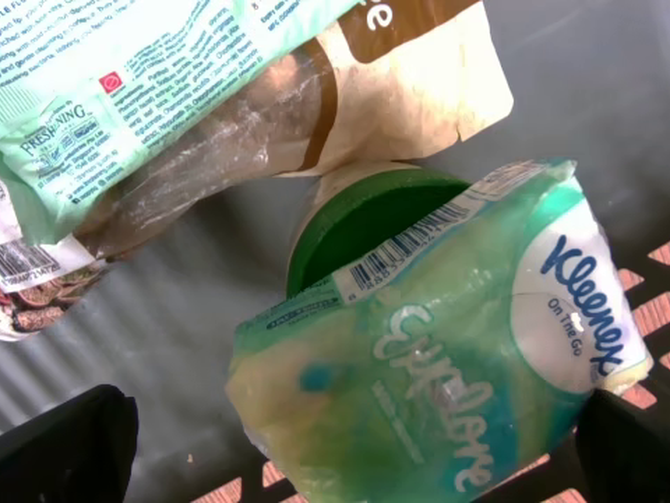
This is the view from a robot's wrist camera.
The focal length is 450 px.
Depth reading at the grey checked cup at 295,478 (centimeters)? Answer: not visible
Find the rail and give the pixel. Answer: no rail in view
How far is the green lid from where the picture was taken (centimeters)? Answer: 10.3
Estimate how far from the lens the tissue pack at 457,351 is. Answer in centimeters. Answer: 8.0
